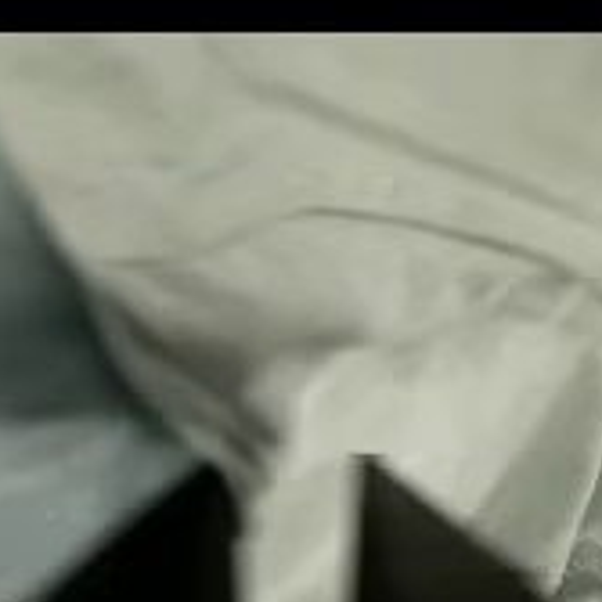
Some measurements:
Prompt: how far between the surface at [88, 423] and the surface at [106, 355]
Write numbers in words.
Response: fifteen millimetres

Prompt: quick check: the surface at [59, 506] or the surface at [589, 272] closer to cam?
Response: the surface at [59, 506]

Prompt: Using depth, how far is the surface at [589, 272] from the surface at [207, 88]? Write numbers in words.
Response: one hundred twenty-four millimetres

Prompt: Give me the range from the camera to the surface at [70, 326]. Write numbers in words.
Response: one hundred forty-four millimetres

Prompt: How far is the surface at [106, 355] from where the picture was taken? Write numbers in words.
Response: one hundred fifty-one millimetres

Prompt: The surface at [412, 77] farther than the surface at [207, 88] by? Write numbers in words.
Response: twenty-one millimetres

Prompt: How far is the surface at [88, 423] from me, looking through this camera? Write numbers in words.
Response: one hundred fifty-seven millimetres

